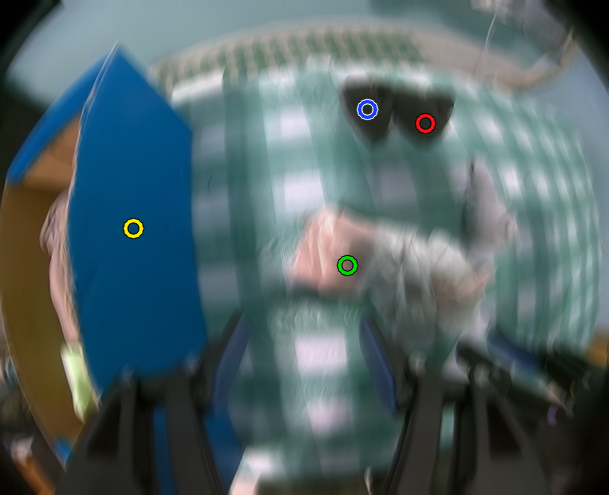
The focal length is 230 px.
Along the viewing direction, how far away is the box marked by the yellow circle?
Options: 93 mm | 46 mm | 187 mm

93 mm

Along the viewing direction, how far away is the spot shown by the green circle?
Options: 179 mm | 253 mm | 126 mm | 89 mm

126 mm

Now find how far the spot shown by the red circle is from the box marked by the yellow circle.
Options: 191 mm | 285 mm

191 mm

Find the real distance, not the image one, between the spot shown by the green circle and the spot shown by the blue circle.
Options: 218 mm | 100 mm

100 mm

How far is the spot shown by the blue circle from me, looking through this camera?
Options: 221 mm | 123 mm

123 mm

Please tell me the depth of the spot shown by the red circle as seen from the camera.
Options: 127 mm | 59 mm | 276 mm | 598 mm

127 mm

